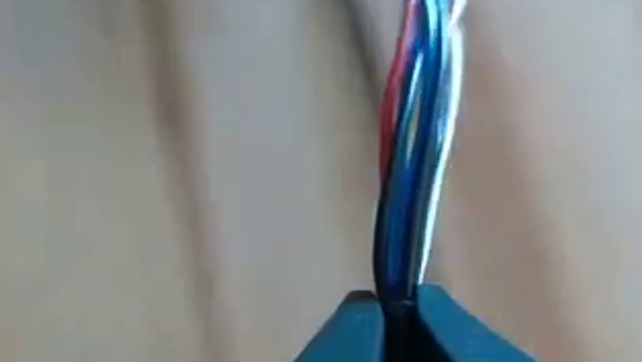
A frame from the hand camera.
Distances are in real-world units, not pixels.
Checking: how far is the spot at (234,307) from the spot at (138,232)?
A string stretched from the spot at (234,307) to the spot at (138,232) would measure 34 mm.
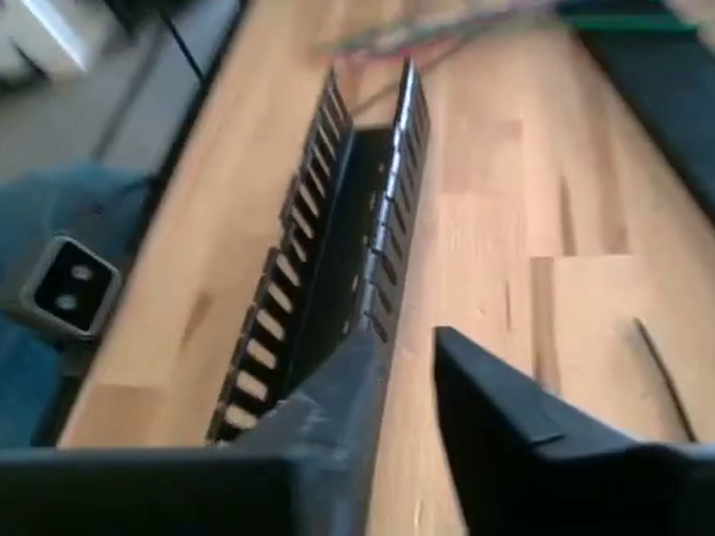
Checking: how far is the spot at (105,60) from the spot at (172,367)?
A string stretched from the spot at (105,60) to the spot at (172,367) would measure 2494 mm.
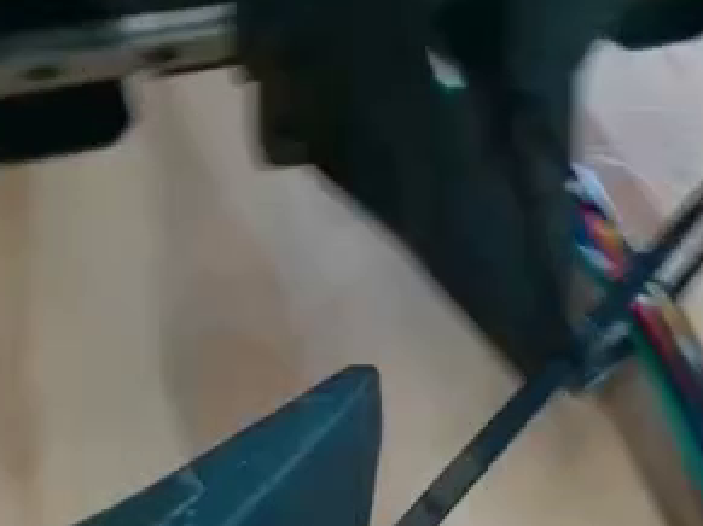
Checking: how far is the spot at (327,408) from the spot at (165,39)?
A string stretched from the spot at (327,408) to the spot at (165,39) would measure 89 mm.
